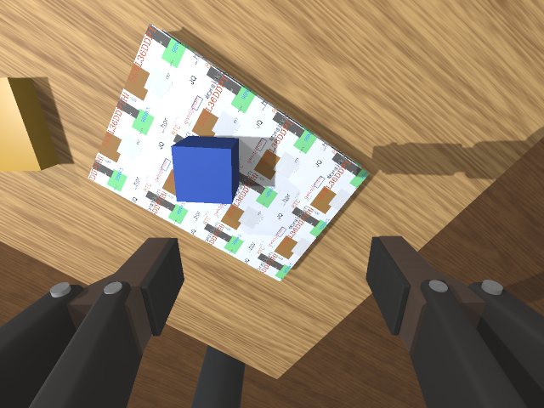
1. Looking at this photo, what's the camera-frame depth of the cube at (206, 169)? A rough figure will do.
Roughly 210 mm.
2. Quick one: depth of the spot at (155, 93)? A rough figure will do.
Maybe 231 mm.
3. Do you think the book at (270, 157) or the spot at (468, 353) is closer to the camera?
The spot at (468, 353) is closer to the camera.
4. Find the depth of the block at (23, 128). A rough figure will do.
246 mm or so.
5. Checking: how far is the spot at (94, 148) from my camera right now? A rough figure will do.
Its depth is about 276 mm.
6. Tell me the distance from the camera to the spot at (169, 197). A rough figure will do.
Roughly 268 mm.
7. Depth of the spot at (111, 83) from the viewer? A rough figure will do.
Approximately 252 mm.
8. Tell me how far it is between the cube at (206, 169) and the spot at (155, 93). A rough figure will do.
Straight line: 82 mm.
